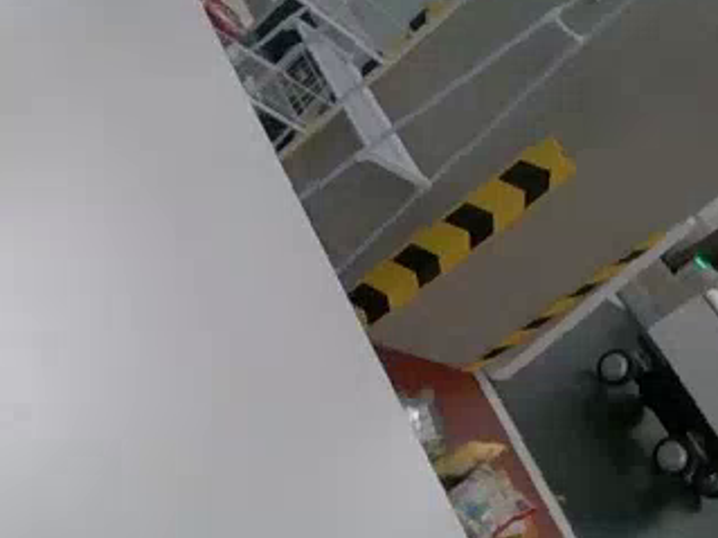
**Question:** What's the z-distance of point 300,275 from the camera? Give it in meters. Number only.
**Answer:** 0.610

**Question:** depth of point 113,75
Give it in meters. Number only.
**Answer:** 0.584

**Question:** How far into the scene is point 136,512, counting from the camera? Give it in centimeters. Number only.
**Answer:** 35.2

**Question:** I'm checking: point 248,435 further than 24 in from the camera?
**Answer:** No.

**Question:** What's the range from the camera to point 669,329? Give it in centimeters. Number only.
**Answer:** 451.5

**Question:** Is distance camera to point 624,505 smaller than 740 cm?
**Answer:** Yes.

